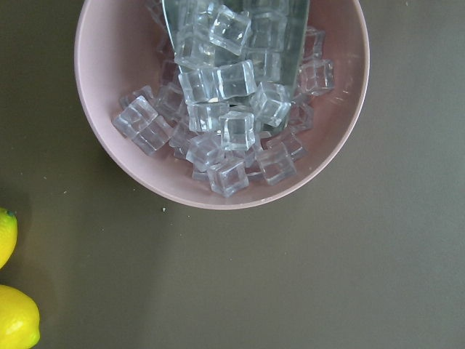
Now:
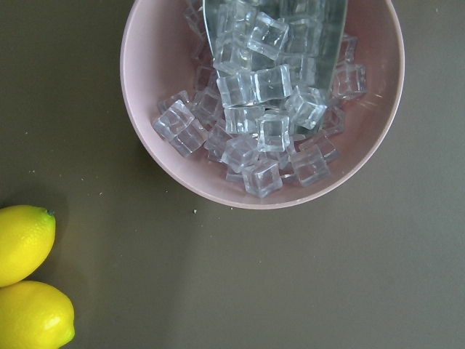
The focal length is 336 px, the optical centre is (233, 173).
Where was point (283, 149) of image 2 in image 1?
[247, 147]
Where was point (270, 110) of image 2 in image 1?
[235, 107]
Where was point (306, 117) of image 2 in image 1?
[272, 114]
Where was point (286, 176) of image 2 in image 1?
[254, 174]
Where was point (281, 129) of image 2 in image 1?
[245, 128]
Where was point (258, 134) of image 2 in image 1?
[222, 132]
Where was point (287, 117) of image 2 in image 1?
[251, 114]
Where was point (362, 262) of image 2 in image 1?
[333, 258]
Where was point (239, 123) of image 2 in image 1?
[202, 121]
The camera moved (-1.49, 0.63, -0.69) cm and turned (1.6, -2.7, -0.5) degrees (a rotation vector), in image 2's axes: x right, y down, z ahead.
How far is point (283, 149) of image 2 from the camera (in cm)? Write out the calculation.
In image 1: (247, 147)
Lens distortion: small
Corrected for the turn = (247, 147) rotated by (-1.6, 2.7, 0.5) degrees = (263, 157)
Shift in x = 263 - 283 = -20 px
Pixels from centre = 263 - 233 = 30 px
Depth = (focal length * move right - pixels from centre * move ahead) / shift = (336 * (-1.49) - 30 * (-0.69)) / (-20) = (-500.64 - (-20.7)) / (-20) = -479.94 / (-20) = 24.0 cm
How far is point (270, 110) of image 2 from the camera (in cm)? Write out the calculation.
In image 1: (235, 107)
Lens distortion: small
Corrected for the turn = (235, 107) rotated by (-1.6, 2.7, 0.5) degrees = (251, 117)
Shift in x = 251 - 270 = -19 px
Pixels from centre = 251 - 233 = 18 px
Depth = (focal length * move right - pixels from centre * move ahead) / shift = (336 * (-1.49) - 18 * (-0.69)) / (-19) = (-500.64 - (-12.42)) / (-19) = -488.22 / (-19) = 25.7 cm
